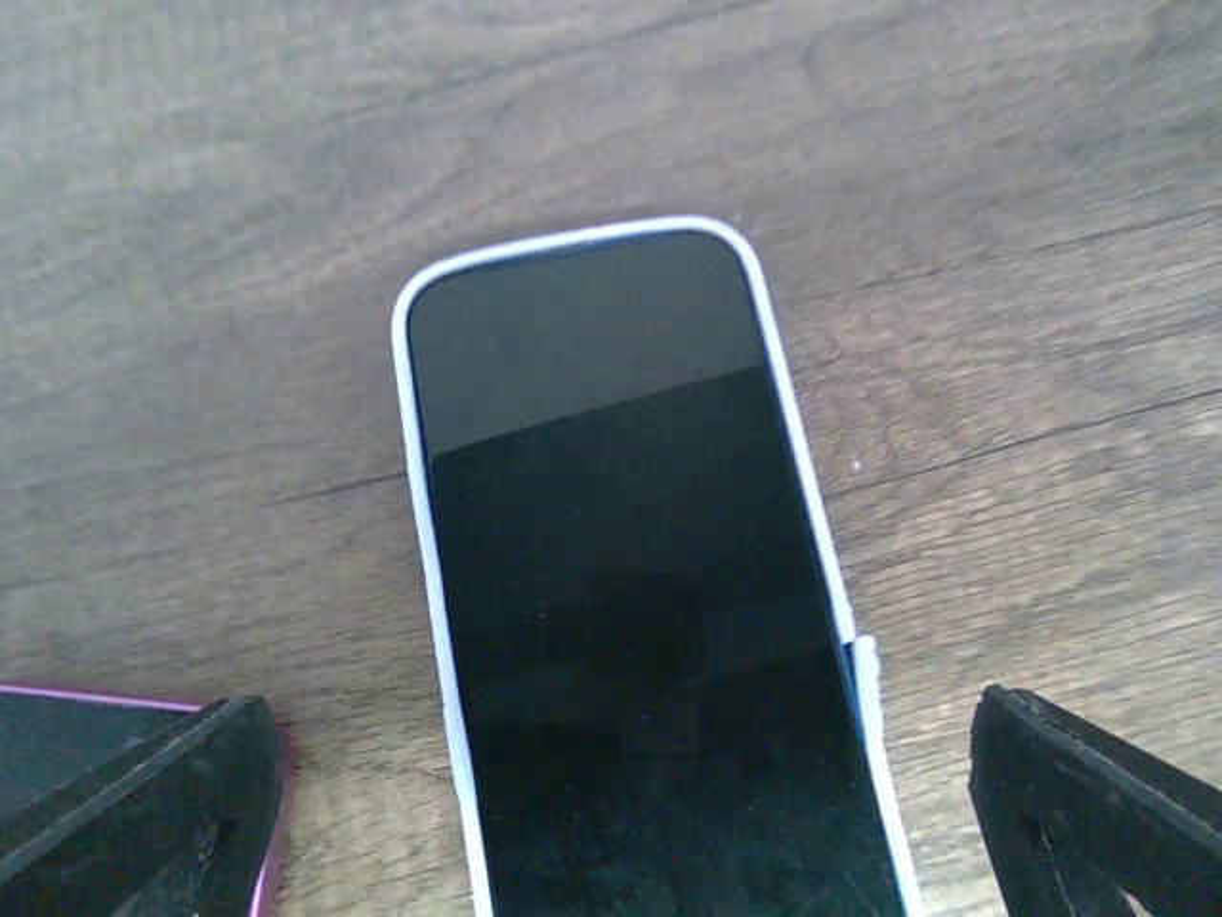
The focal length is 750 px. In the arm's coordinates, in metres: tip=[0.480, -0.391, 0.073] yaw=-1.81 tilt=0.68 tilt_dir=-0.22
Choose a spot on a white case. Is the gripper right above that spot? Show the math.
White case: at (631, 575)
Going straight down, the gripper lands at: (628, 714)
Error right in the image: about 0.000 m
Error up in the image: about 0.024 m
Image right, in the arm's axes = (cos(yaw), sin(yaw)) = (cos(-1.81), sin(-1.81)) = (-0.237, -0.972)
Image up, in the arm's axes = (-sin(yaw), cos(yaw)) = (0.972, -0.237)
Move = error right * image right + error up * image up = 0.000 * (-0.237, -0.972) + 0.024 * (0.972, -0.237) = (0.023, -0.006) m
Target = tip + move = (0.480, -0.391) + (0.023, -0.006) = (0.503, -0.397) m
Distance to move = sqrt(0.023^2 + (-0.006)^2) = 0.024 m
Lined up (within 0.02 m)? 0.024 >= 0.02, so no
